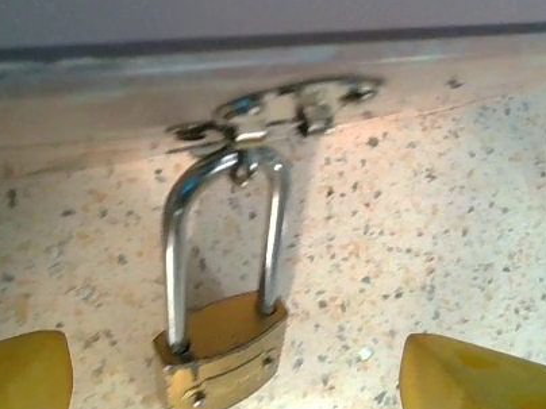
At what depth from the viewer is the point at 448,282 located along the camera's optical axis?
6.85 inches

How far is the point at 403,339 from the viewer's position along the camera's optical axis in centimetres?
16.4

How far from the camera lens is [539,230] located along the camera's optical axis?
7.73 inches

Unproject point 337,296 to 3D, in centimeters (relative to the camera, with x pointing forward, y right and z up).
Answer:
(15.4, 1.8, -2.6)

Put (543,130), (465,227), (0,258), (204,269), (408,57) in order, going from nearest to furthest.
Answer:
(408,57) < (0,258) < (204,269) < (465,227) < (543,130)

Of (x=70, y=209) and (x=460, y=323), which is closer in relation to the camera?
(x=70, y=209)

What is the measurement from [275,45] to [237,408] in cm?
11.1

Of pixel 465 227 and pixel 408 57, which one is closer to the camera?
pixel 408 57

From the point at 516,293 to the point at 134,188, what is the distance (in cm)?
13.6

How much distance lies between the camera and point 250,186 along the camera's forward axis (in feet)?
0.472

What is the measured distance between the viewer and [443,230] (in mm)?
175

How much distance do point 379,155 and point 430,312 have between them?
0.051 metres

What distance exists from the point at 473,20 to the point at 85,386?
0.356ft

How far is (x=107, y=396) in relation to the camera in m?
0.122

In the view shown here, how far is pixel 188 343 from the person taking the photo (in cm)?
10.9

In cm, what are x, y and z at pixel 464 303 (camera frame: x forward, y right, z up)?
(17.6, 6.1, -3.1)

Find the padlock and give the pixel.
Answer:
(220,352)

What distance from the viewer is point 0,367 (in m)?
0.074
